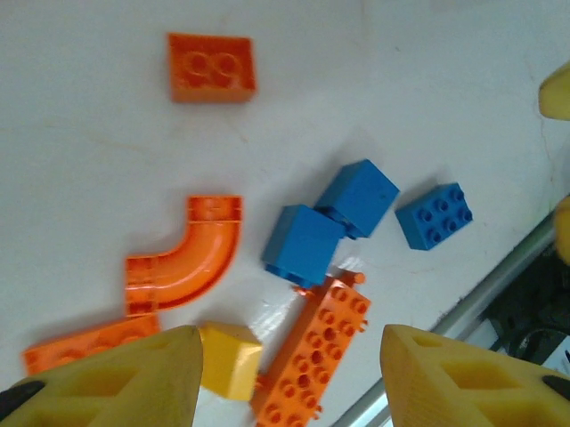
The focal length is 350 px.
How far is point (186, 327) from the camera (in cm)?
8.8
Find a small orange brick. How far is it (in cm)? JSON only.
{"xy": [212, 67], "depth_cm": 19.5}
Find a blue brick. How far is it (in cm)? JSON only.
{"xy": [436, 215], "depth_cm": 24.6}
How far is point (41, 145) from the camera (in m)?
0.185
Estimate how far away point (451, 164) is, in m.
0.276
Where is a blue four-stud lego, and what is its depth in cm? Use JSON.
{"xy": [301, 245], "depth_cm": 19.9}
